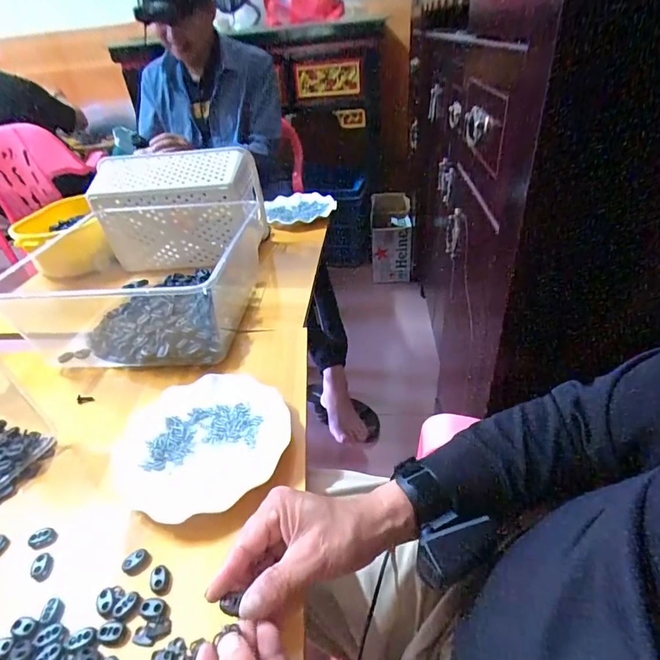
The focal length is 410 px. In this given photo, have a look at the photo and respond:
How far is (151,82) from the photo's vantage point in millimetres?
1137

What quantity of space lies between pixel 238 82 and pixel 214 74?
0.07 m

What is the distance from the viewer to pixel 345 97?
1.51m

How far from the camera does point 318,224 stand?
3.140ft

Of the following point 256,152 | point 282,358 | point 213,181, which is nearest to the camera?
point 282,358

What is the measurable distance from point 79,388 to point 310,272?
1.434ft

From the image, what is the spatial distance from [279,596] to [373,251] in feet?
4.77

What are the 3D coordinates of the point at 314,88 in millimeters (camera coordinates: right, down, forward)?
(-54, -855, 1470)

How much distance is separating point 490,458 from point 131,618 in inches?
12.82

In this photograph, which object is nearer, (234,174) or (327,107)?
(234,174)

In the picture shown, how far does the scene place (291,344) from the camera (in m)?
0.62

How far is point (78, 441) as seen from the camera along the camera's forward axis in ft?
1.97

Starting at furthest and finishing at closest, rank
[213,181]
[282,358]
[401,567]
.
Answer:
[213,181] → [282,358] → [401,567]

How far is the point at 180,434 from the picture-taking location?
0.48 metres

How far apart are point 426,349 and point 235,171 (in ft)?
3.19

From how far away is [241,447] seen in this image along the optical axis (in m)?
0.46

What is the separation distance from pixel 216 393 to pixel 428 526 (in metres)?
0.30

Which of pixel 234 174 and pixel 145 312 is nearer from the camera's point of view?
pixel 145 312

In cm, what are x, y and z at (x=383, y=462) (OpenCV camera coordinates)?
(13.3, 33.0, 103.3)

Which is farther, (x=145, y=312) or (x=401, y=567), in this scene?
(x=145, y=312)

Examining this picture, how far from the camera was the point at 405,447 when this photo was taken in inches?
41.96

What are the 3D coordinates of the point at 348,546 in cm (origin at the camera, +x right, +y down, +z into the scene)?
(1.4, 15.9, 30.6)

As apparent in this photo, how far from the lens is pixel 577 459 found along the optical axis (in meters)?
0.35
